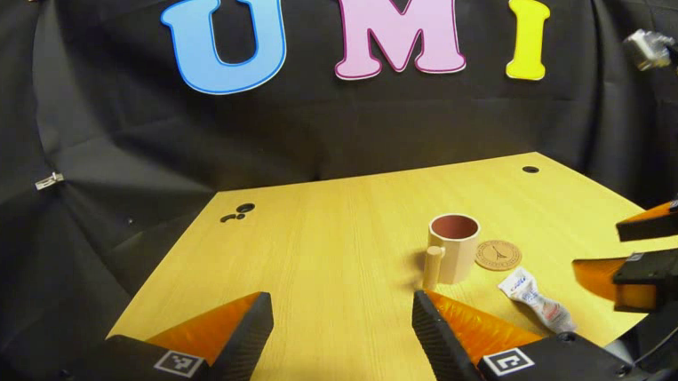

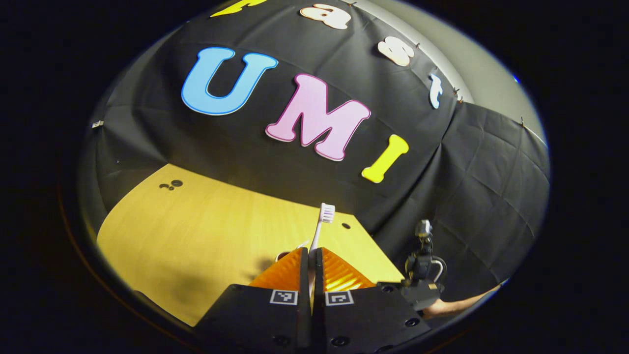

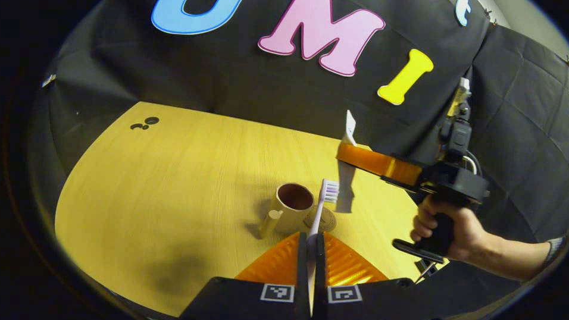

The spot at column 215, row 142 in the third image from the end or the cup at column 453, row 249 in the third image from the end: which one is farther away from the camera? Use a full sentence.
Between the spot at column 215, row 142 in the third image from the end and the cup at column 453, row 249 in the third image from the end, the greater distance from the camera belongs to the spot at column 215, row 142 in the third image from the end.
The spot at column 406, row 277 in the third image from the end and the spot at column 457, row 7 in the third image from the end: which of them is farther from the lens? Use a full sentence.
Given the spot at column 406, row 277 in the third image from the end and the spot at column 457, row 7 in the third image from the end, the farther one from the lens is the spot at column 457, row 7 in the third image from the end.
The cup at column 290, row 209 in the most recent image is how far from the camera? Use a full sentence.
The distance between the camera and the cup at column 290, row 209 in the most recent image comes out to 32.5 centimetres.
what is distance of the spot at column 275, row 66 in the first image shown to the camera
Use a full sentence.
The z-distance from the camera to the spot at column 275, row 66 in the first image shown is 61.5 centimetres.
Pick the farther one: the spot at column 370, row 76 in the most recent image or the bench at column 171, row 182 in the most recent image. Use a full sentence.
Of the spot at column 370, row 76 in the most recent image and the bench at column 171, row 182 in the most recent image, the one farther from the camera is the spot at column 370, row 76 in the most recent image.
